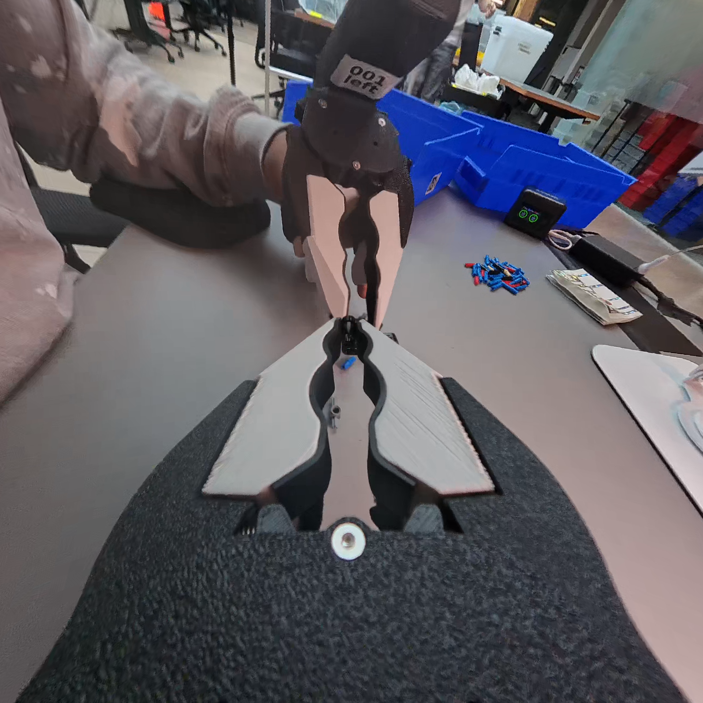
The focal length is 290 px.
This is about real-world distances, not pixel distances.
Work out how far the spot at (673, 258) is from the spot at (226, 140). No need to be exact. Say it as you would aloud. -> Four hundred forty-two centimetres.
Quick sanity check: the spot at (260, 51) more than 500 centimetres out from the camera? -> No.
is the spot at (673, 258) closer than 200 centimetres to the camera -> No.
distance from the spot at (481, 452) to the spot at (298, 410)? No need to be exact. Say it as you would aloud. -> Five centimetres.
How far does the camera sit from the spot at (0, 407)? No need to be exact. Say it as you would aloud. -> Sixteen centimetres.
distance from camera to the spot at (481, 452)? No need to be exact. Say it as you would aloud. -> Seven centimetres.
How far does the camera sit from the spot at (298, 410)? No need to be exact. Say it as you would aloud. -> Eight centimetres.
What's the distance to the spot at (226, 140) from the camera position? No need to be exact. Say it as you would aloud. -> Twenty-seven centimetres.
